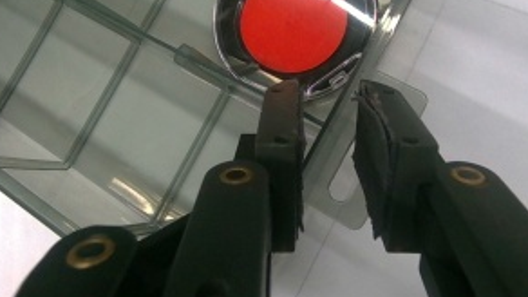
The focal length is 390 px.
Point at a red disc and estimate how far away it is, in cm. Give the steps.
Pixel: (293, 13)
Endpoints: (241, 19), (346, 19)
Size in the image = 346 − 241 = 105 px
Real size ≈ 3.9 cm
Distance = focal length × real size / size in the image = 390 × 3.9 / 105 = 14.5 cm
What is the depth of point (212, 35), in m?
0.161
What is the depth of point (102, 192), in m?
0.158
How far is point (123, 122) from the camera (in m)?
0.162
